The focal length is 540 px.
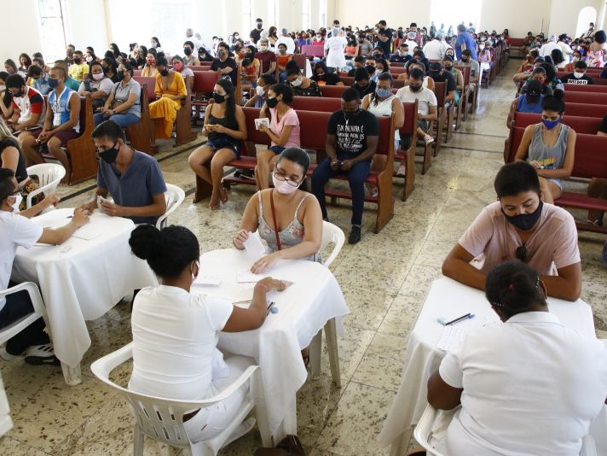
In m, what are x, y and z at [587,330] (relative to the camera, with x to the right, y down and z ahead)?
(1.04, 0.37, 1.96)

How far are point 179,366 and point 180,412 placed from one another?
149 mm

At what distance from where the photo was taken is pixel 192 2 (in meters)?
16.0

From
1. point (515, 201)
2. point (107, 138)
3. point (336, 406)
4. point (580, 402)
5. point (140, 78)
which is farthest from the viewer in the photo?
point (140, 78)

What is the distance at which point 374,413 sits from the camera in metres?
2.61

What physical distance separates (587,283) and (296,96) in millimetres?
3846

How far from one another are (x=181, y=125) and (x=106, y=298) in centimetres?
521

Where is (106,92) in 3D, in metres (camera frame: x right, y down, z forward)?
(-2.58, -1.78, 7.09)

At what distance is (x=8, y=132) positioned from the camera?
154 inches

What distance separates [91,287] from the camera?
289 centimetres

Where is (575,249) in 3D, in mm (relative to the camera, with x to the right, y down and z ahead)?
(1135, 91, 2243)

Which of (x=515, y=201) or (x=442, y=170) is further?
(x=442, y=170)

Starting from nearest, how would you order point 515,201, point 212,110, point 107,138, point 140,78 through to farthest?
point 515,201, point 107,138, point 212,110, point 140,78

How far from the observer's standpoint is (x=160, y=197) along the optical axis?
3463 mm

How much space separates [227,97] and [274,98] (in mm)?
560

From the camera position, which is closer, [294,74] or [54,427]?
[54,427]

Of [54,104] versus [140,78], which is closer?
[54,104]

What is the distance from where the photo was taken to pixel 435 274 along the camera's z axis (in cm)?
397

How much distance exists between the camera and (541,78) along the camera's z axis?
6618 millimetres

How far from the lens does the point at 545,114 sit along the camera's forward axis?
416 centimetres

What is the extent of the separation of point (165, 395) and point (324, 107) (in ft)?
15.1

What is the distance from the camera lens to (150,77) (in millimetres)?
8093

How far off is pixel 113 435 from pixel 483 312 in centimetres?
176
